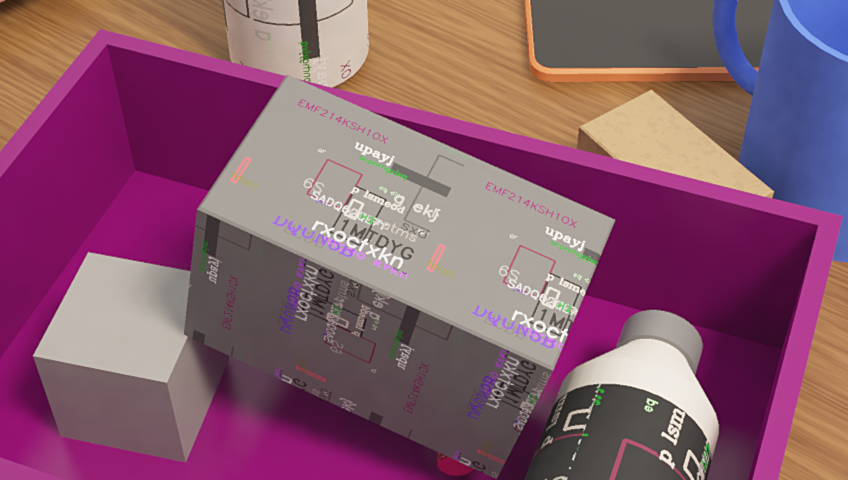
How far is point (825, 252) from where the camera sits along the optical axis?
49.7 cm

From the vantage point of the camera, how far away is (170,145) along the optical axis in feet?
1.99

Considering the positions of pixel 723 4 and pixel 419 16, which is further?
pixel 419 16

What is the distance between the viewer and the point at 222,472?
52.3cm

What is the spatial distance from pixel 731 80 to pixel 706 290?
0.15 m

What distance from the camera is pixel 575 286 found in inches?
17.81

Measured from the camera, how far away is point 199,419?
0.53 meters

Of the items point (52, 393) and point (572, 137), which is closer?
point (52, 393)

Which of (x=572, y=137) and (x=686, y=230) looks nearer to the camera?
(x=686, y=230)

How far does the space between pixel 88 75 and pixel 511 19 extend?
22.5 cm

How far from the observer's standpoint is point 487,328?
0.44 metres

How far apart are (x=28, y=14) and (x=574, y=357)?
1.093 ft

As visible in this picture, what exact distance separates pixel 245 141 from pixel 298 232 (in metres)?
0.04

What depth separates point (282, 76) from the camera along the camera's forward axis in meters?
0.56

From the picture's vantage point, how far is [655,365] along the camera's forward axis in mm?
481

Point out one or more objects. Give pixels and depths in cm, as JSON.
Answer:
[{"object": "bottle", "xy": [632, 410], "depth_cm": 46.6}, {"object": "box", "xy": [390, 273], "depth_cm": 44.2}]

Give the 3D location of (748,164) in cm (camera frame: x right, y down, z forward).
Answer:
(13.7, -3.2, 60.3)

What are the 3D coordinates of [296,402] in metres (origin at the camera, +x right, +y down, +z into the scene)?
(-0.049, 0.062, 0.544)
